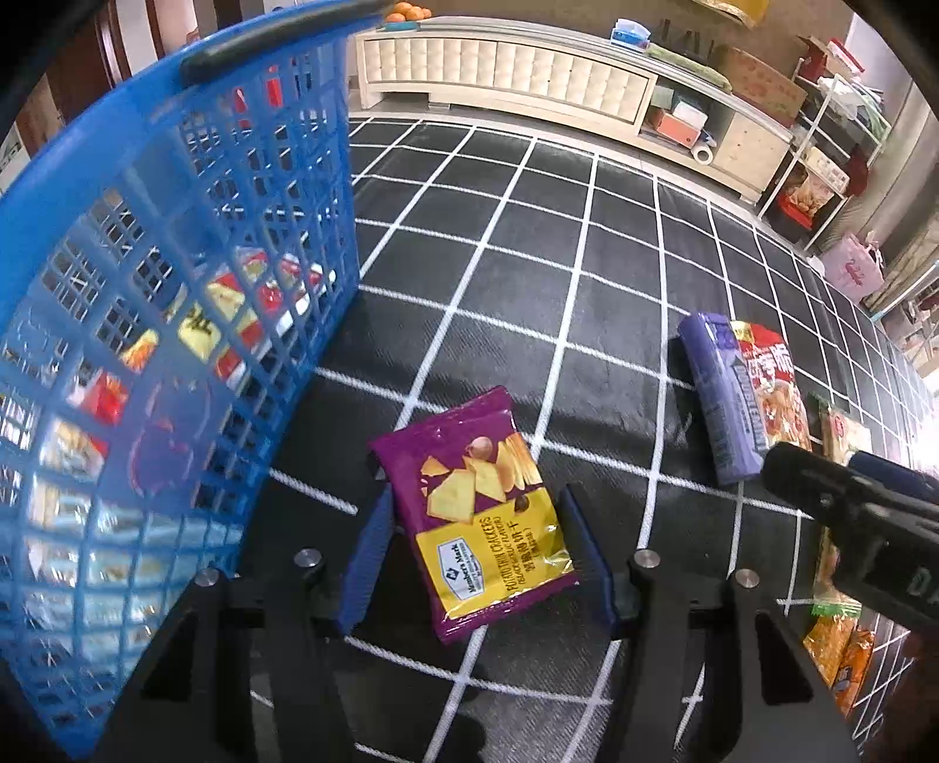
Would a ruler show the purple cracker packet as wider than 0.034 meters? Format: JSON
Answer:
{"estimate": true}
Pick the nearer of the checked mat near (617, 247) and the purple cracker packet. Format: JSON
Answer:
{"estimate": "purple cracker packet"}
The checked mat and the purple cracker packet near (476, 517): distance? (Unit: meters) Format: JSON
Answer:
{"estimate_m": 0.163}
